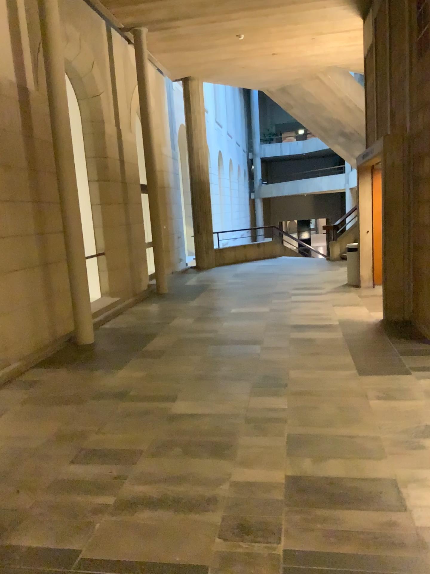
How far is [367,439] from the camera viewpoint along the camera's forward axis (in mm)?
3027

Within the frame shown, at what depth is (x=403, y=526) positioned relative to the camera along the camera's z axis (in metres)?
2.21

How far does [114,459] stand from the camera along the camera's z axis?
3.00m

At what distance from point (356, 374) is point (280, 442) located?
4.48 feet

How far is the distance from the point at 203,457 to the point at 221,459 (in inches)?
4.6

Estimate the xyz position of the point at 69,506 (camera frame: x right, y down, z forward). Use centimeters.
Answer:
(-77, 120, 254)

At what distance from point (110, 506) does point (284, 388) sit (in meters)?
1.87

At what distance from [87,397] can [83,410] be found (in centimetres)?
29

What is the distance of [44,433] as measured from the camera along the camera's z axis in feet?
11.3

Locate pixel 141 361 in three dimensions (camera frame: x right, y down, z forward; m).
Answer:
(-0.76, 0.83, 4.96)

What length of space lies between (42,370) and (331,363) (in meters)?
2.90

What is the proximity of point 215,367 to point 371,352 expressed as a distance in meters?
1.54

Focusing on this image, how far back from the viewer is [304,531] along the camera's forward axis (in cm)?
222

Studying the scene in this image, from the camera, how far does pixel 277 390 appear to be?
12.9 feet

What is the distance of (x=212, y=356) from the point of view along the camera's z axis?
4.94m

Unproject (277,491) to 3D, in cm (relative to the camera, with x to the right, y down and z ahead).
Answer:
(34, 112, 255)

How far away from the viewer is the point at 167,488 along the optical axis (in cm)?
264

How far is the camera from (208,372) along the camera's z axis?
177 inches
